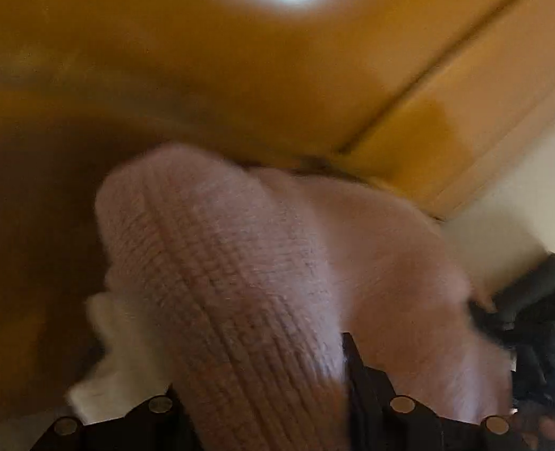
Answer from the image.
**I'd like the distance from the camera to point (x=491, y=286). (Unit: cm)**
112.0

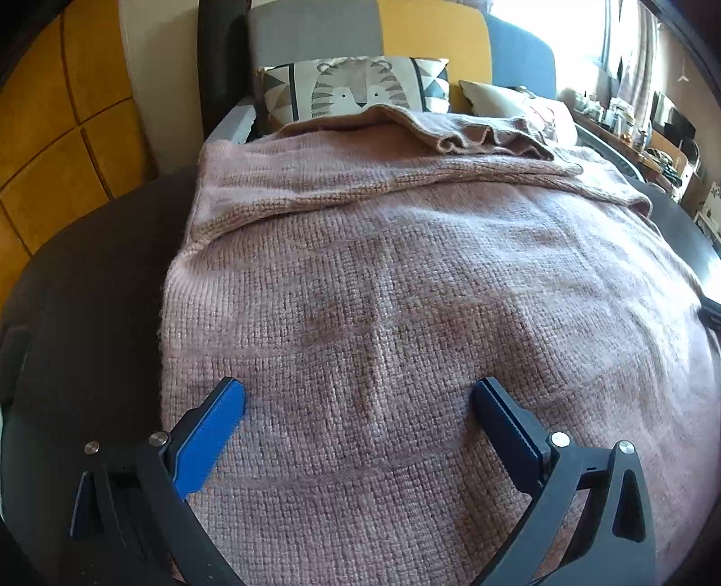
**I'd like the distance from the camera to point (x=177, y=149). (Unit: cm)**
83.0

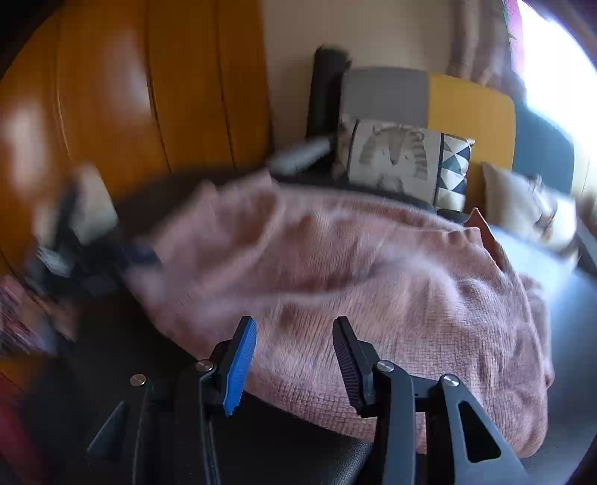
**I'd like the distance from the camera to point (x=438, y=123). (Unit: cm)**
61.7

